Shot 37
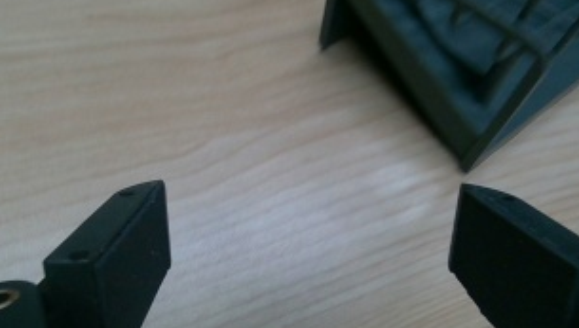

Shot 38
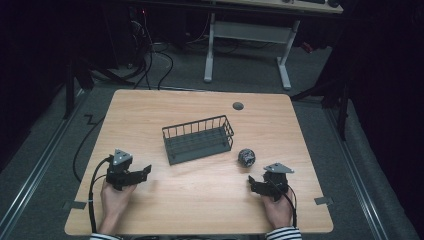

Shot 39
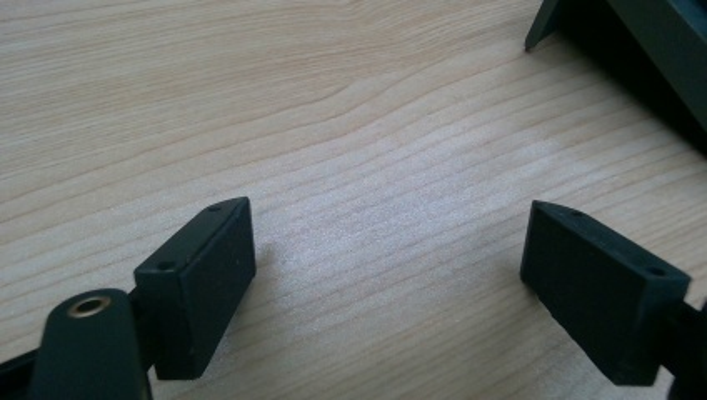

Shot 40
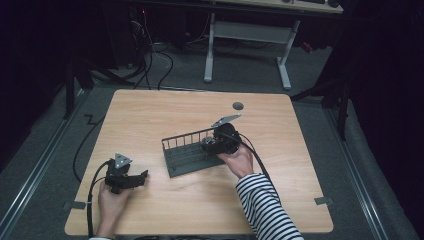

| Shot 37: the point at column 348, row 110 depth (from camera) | 19.1 cm |
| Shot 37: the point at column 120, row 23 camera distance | 20.6 cm |
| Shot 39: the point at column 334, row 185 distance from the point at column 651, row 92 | 12.8 cm |
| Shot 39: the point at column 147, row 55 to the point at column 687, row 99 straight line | 19.6 cm |
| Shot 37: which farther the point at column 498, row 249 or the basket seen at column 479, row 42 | The basket seen at column 479, row 42 |
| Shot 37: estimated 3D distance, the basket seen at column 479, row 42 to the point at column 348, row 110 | 5.9 cm |
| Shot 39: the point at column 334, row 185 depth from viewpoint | 12.0 cm |
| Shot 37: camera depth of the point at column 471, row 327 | 14.0 cm |
